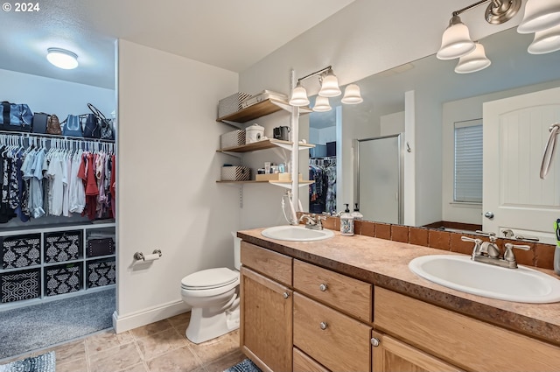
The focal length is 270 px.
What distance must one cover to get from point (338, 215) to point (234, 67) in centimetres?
194

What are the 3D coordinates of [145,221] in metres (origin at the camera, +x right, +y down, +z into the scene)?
(-1.20, 0.32, 2.37)

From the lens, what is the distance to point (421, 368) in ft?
2.93

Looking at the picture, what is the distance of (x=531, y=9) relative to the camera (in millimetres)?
935

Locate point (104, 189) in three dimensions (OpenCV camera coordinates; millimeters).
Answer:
(-2016, 40, 3049)

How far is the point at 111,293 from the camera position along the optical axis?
295 centimetres

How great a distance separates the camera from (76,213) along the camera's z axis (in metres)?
3.12

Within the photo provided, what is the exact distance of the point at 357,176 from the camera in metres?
1.86

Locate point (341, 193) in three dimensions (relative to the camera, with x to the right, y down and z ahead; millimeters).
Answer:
(447, 51, 1923)

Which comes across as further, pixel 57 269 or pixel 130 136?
pixel 57 269

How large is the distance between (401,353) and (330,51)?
6.23 ft

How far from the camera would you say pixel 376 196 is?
1.73m

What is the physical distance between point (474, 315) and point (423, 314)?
0.48 ft

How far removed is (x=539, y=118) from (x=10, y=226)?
174 inches

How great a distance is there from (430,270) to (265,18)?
1957 millimetres

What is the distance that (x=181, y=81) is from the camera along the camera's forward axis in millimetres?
2568

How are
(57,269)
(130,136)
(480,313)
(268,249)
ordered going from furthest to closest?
(57,269) > (130,136) > (268,249) > (480,313)

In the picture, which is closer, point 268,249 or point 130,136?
point 268,249

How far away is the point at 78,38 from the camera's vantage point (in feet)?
7.16

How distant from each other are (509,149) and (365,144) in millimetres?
767

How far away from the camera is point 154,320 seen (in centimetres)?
238

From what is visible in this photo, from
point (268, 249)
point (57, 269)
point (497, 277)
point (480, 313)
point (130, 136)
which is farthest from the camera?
point (57, 269)

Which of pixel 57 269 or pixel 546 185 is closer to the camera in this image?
pixel 546 185
